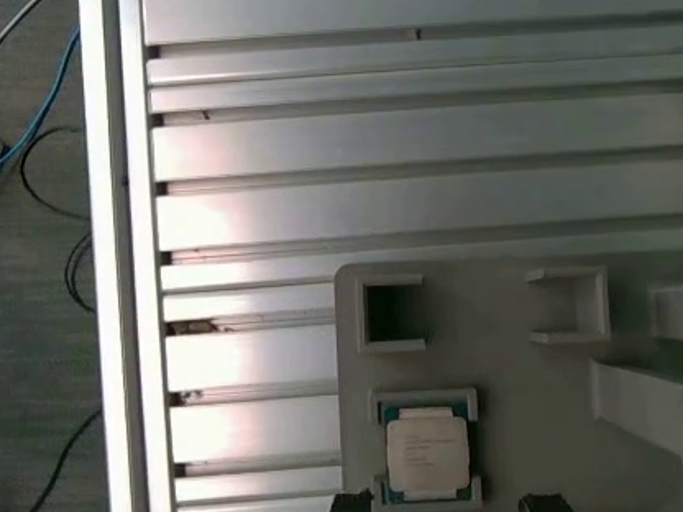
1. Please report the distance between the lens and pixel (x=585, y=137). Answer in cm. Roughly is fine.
36
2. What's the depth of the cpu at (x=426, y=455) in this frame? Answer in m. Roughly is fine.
0.34
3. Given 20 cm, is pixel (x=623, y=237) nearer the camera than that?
Nope.
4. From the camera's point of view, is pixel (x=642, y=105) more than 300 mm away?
Yep.
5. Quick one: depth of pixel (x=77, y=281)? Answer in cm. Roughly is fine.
122
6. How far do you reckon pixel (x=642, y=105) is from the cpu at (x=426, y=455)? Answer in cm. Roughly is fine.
23
